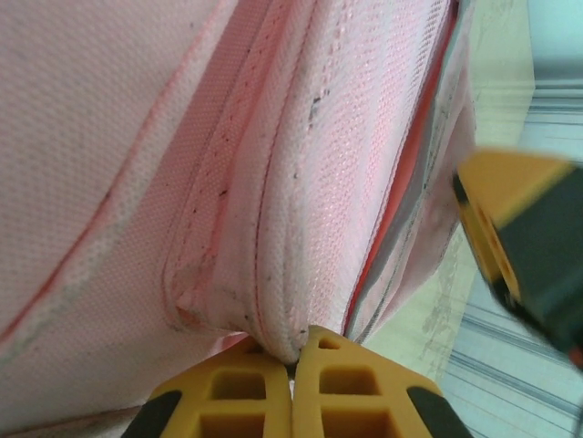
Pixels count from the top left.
> Report the depth value at the point at 97,192. Use metres. Just the number.
0.063
> Is the point at 268,328 or the point at 492,222 the nearer one?
point at 268,328
> Estimate how far from the lens the point at 568,290 is. Use metres. Just the number.
0.131
